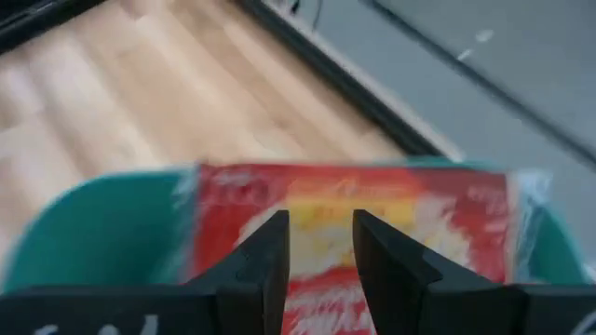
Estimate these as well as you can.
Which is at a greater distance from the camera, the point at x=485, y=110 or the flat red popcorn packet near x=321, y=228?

The point at x=485, y=110.

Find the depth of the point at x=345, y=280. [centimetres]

Roughly 13.1 centimetres.

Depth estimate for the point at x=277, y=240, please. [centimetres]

Roughly 7.8 centimetres.

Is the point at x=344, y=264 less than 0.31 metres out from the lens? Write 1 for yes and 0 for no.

1

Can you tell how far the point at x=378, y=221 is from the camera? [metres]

Roughly 0.092 metres.

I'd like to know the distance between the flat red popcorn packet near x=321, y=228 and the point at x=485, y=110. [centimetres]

Roughly 137.2 centimetres.

